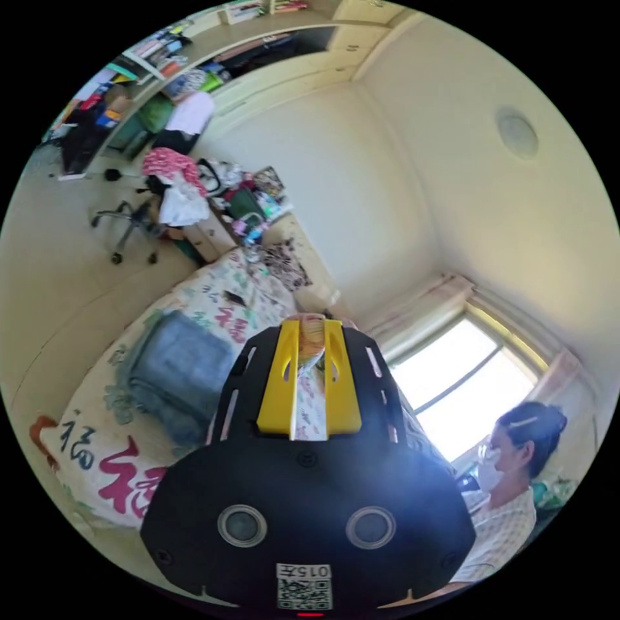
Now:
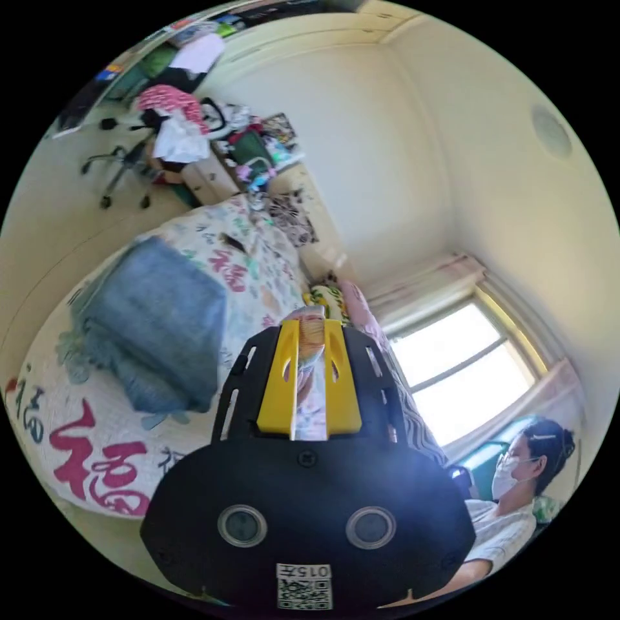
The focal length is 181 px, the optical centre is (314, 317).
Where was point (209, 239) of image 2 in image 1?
[214, 298]
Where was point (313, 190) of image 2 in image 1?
[303, 237]
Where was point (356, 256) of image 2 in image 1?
[349, 292]
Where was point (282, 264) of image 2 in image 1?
[279, 310]
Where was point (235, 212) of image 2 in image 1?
[234, 268]
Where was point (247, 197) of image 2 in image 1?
[244, 250]
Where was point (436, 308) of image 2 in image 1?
[431, 331]
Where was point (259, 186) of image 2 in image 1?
[254, 239]
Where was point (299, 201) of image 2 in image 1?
[291, 249]
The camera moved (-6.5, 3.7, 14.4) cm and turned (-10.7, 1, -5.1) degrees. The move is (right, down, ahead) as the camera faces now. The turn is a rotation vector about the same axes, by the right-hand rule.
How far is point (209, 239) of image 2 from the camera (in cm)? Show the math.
Same point in image 1: (214, 298)
Lens distortion: too large to triangulate
Depth ≈ 63.7 cm
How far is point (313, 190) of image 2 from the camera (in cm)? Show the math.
Same point in image 1: (303, 237)
Lens distortion: too large to triangulate
Depth ≈ 171.6 cm
